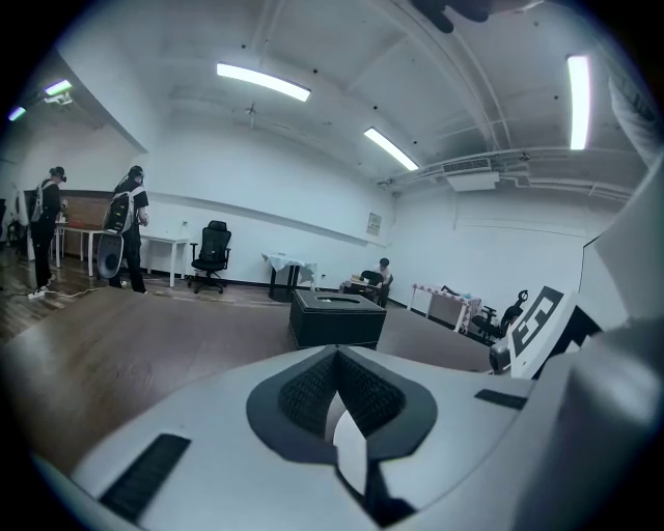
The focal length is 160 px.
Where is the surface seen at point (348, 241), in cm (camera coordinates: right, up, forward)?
(33.9, 68.8, 411.4)

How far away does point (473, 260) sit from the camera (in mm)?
2696

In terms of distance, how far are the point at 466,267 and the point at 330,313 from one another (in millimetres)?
3767

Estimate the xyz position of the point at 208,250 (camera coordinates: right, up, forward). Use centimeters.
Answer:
(-228.2, 29.9, 237.0)

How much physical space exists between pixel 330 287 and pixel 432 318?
263.7cm

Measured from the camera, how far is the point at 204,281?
7.964 ft

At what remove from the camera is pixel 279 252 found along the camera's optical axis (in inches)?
130.41

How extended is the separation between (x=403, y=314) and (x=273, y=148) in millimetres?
3803

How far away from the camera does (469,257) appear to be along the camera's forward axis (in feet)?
9.106

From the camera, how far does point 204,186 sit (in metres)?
2.297

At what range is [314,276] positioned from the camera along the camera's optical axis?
2.808 metres

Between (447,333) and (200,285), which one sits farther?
(200,285)

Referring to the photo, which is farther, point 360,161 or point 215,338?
point 360,161

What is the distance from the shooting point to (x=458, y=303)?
2.854m

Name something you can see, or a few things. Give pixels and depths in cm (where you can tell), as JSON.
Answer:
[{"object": "plate", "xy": [351, 441]}, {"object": "black box", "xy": [337, 317], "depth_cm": 33.6}]

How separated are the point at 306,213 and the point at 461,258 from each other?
360.4 cm

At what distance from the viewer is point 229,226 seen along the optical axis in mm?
2728

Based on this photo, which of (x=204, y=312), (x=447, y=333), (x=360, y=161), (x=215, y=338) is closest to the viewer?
(x=215, y=338)
